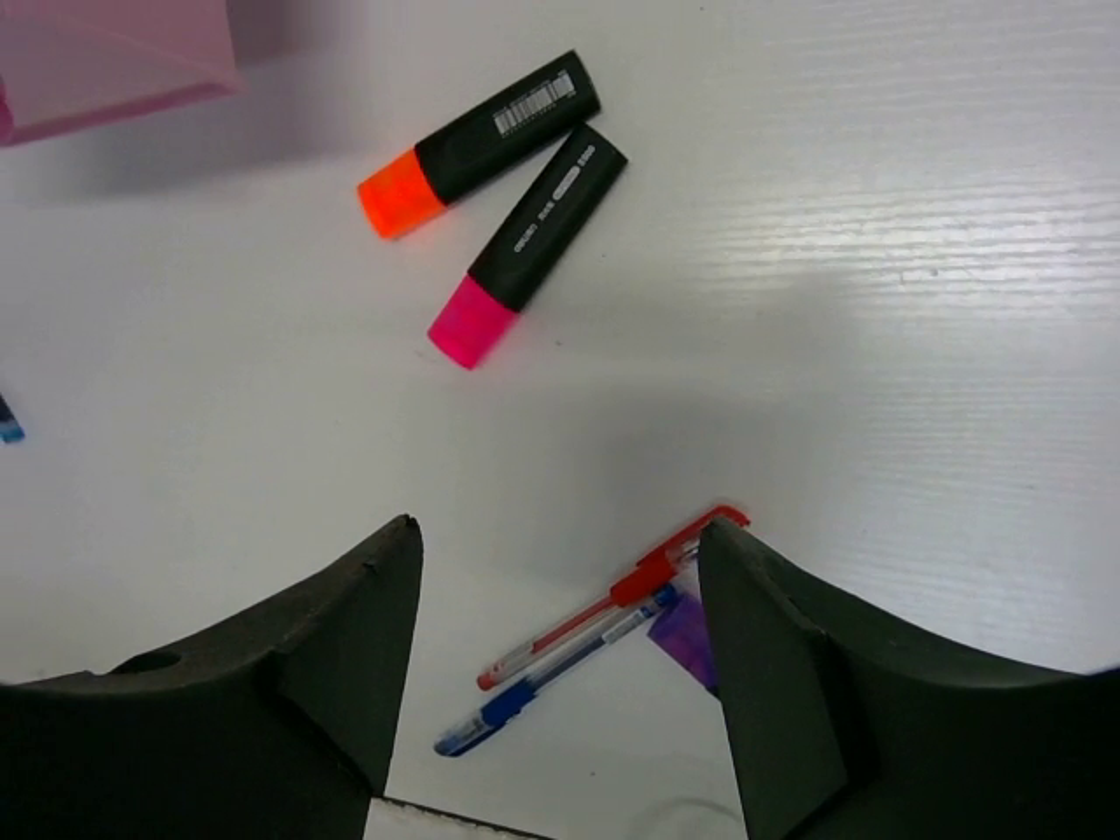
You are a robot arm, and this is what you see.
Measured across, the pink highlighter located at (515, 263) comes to 2.6cm.
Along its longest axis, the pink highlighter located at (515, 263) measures 10.3cm.
